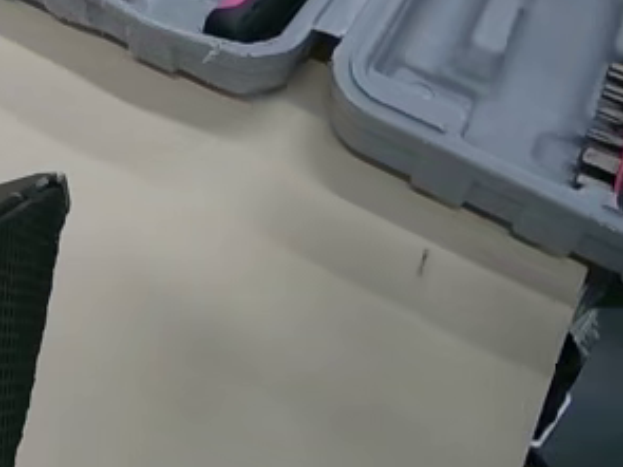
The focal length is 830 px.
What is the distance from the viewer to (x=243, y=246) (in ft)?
0.59

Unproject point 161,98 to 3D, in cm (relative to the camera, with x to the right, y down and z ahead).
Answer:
(-3.7, -3.3, 19.8)

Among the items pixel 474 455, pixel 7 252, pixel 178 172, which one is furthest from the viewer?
pixel 178 172

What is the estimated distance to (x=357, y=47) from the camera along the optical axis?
0.19 m

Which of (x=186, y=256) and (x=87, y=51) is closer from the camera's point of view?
(x=186, y=256)

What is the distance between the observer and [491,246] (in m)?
0.19

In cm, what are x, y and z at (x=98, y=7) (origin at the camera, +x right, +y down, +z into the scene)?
(-5.1, -5.4, 19.2)

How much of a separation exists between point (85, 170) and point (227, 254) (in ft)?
0.12

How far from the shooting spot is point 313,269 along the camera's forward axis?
181mm

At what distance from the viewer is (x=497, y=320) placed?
181 millimetres

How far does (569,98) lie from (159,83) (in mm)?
103

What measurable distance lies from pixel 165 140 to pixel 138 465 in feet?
0.24

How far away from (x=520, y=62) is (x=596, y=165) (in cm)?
3.8

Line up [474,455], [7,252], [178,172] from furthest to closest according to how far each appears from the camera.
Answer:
[178,172] → [474,455] → [7,252]

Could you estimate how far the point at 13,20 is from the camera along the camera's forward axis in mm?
203

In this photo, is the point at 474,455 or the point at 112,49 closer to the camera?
the point at 474,455

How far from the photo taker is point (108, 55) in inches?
7.99

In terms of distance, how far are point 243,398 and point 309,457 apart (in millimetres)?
17

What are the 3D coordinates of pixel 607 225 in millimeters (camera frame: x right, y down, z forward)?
(60, -2, 173)

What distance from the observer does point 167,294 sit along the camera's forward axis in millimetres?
173

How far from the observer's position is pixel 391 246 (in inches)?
7.34
